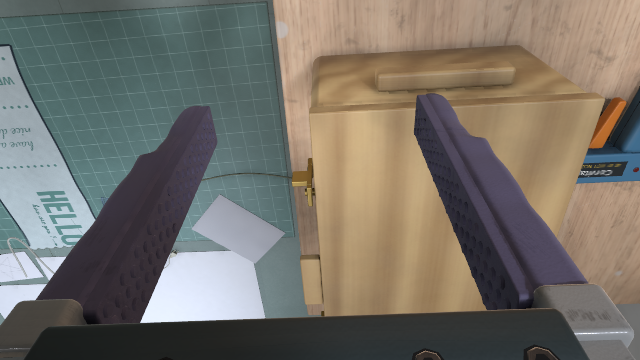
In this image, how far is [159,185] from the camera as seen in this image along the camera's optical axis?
0.116m

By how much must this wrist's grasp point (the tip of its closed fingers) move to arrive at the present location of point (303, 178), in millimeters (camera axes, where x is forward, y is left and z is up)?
(157, 10, -23)

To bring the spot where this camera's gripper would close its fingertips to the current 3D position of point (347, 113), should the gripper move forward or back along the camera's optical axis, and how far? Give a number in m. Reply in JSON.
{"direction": "forward", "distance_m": 0.115}

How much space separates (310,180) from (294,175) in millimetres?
15

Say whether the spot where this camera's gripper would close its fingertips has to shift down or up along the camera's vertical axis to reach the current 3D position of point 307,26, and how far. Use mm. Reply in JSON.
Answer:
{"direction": "up", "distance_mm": 116}

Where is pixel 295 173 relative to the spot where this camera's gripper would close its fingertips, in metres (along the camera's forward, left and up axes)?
(0.164, 0.017, -0.019)

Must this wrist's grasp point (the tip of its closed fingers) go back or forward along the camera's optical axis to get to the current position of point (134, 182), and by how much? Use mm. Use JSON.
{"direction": "back", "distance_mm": 49}

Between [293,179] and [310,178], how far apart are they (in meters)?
0.013

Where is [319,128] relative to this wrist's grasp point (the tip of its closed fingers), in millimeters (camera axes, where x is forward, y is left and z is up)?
(121, -2, 11)

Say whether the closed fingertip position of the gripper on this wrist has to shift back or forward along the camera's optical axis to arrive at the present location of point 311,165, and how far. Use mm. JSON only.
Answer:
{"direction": "forward", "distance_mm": 173}

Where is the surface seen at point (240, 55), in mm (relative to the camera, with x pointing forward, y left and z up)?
(1271, 246, 385)

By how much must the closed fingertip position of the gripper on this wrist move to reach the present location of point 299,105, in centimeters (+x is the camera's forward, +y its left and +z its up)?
(25.4, 1.8, 5.2)

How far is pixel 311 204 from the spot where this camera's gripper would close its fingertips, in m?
0.161

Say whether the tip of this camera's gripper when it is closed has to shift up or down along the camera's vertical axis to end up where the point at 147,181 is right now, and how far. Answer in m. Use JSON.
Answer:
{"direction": "down", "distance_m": 0.025}

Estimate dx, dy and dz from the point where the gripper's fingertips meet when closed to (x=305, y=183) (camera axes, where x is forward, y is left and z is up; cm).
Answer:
(15.5, 0.9, -2.7)

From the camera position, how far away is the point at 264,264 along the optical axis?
177.6 cm

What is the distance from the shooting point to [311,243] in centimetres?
52.6

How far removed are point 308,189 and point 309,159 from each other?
0.042 meters

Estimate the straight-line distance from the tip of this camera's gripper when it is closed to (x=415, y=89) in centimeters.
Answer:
16.1

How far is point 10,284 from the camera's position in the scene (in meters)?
1.846
